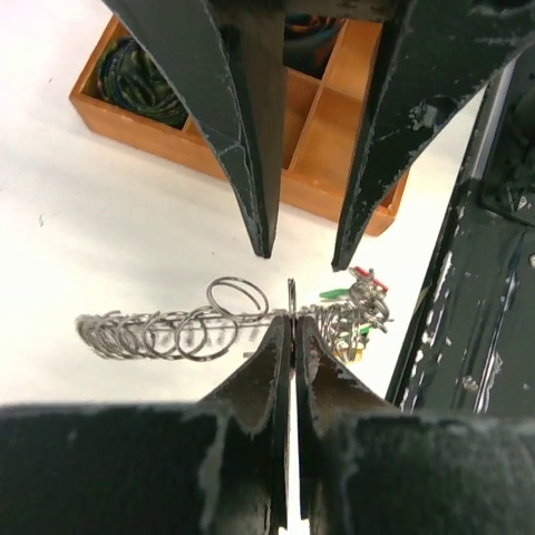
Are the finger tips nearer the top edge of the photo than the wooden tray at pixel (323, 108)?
no
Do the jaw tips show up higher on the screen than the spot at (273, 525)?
yes
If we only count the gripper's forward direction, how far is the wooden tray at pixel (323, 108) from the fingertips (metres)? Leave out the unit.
0.257
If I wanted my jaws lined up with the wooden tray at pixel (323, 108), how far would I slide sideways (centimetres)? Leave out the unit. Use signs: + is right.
+2.5
